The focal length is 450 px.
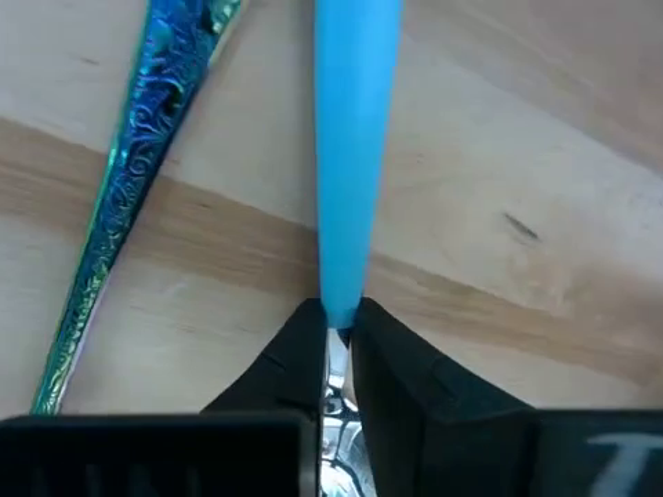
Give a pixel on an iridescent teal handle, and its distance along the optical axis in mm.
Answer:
[148,152], 83 mm

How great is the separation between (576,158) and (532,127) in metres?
0.01

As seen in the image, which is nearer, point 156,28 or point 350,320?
point 156,28

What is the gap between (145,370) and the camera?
0.10 m

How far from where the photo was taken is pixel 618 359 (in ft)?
0.45

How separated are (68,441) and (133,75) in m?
0.07

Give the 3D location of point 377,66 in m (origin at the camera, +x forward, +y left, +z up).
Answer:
(0.081, -0.008, 0.033)

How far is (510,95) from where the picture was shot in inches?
3.87

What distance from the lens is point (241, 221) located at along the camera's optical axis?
96mm

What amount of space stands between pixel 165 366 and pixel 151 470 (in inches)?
3.08

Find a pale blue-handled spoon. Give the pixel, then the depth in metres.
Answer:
(351, 138), 0.086 metres

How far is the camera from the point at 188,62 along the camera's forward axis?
79 millimetres

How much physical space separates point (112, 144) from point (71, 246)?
0.02 metres

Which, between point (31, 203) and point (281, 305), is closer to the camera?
point (31, 203)

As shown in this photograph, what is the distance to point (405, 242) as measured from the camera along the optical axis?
0.350ft

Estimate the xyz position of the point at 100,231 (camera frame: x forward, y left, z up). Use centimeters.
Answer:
(8.7, 4.6, 0.3)

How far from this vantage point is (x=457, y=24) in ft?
0.29

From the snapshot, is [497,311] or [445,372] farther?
[497,311]

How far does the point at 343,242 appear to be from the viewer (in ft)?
0.31
